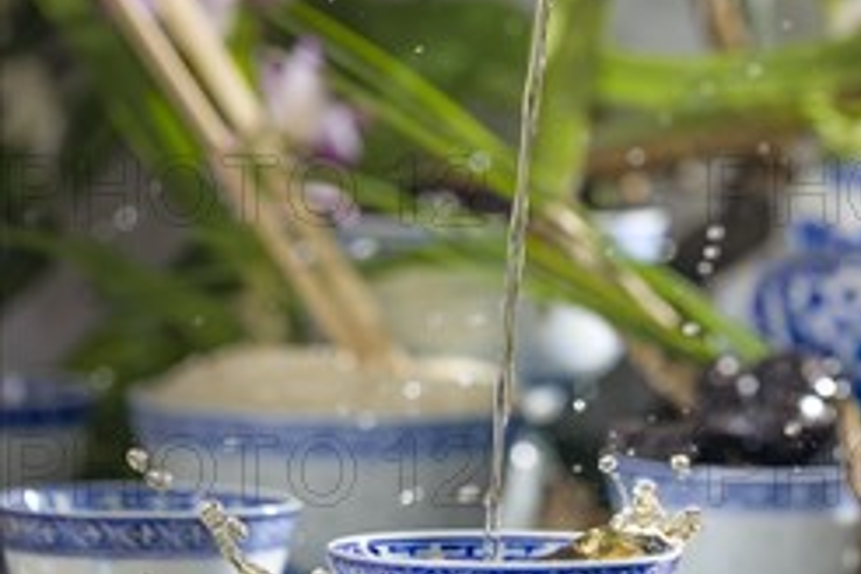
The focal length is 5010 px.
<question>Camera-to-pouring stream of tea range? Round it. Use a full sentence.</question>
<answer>The pouring stream of tea sits 1.2m from the camera.</answer>
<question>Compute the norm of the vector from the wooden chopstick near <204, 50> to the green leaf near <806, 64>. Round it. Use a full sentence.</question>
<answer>A straight line from the wooden chopstick near <204, 50> to the green leaf near <806, 64> would be 0.2m long.</answer>
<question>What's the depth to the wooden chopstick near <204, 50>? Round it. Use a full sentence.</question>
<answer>The picture puts the wooden chopstick near <204, 50> at a depth of 1.5m.</answer>
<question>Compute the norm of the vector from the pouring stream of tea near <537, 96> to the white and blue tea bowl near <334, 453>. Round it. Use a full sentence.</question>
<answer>The estimated distance from the white and blue tea bowl near <334, 453> to the pouring stream of tea near <537, 96> is 0.2m.</answer>
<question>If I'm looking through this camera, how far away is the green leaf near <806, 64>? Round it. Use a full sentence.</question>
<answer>The range from the camera to the green leaf near <806, 64> is 1.5m.</answer>
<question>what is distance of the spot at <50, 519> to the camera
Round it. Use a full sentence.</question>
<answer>The spot at <50, 519> lies at roughly 1.2m from the camera.</answer>
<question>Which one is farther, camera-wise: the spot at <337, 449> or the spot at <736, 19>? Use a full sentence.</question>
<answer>Checking the spot at <337, 449> against the spot at <736, 19>, the farther from the camera turns out to be the spot at <736, 19>.</answer>
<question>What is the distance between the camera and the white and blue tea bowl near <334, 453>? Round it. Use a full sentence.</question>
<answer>In camera coordinates, the white and blue tea bowl near <334, 453> has a depth of 1.4m.</answer>
